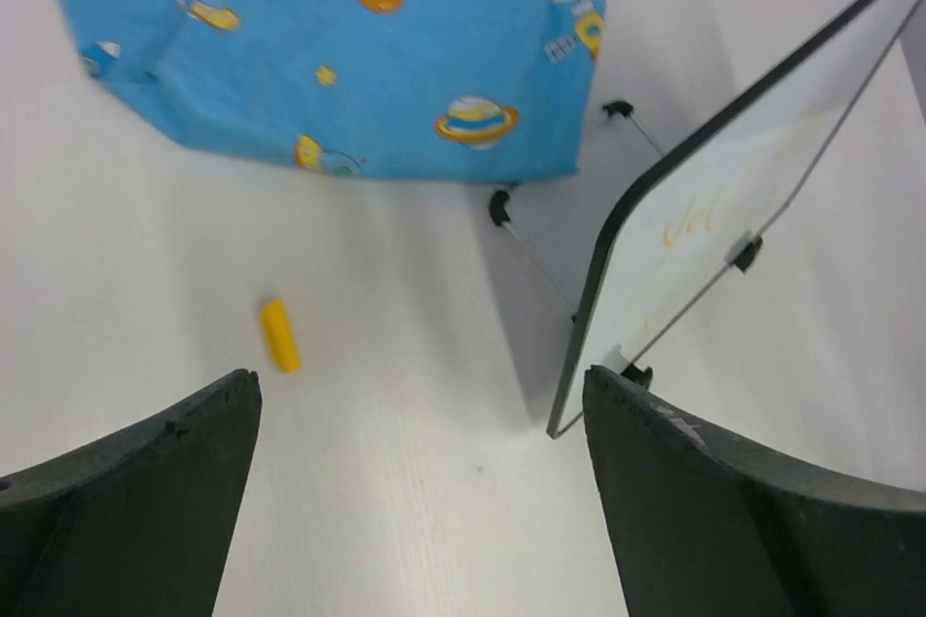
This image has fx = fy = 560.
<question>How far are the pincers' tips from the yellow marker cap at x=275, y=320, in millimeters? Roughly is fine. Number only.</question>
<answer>187</answer>
